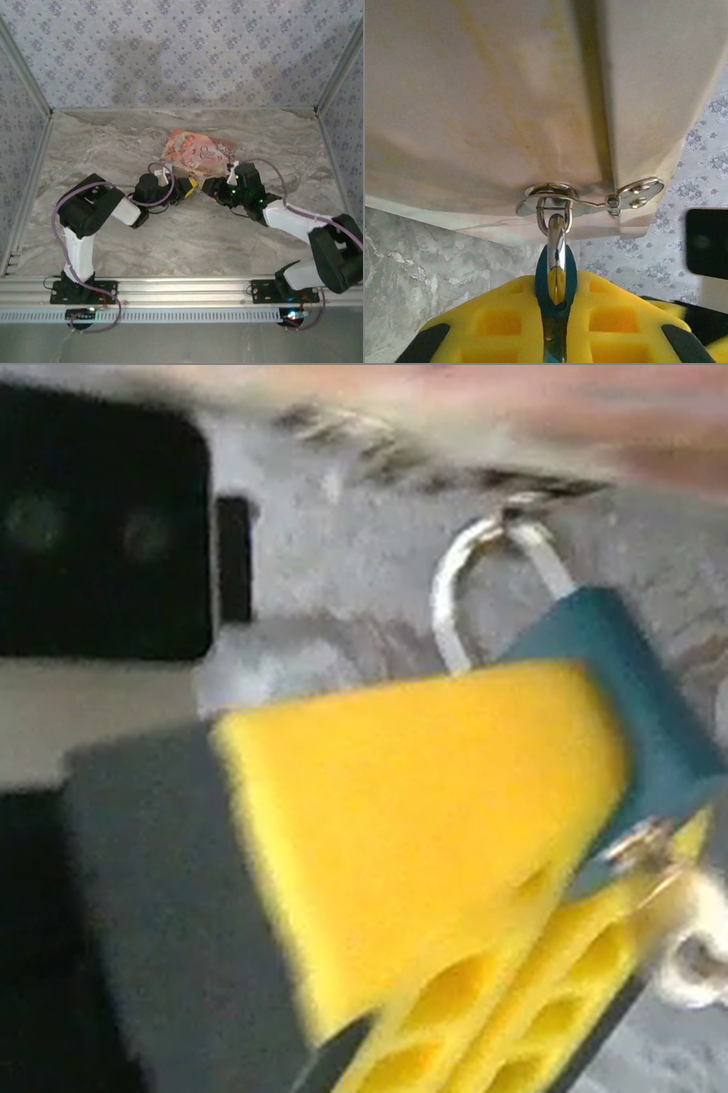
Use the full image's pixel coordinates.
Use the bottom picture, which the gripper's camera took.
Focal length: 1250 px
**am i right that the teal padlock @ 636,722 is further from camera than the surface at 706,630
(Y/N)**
N

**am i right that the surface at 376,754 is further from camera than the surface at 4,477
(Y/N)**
N

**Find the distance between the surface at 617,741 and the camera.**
approximately 122mm

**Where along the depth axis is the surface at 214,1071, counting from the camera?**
approximately 129mm

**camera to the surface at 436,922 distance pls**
approximately 115mm

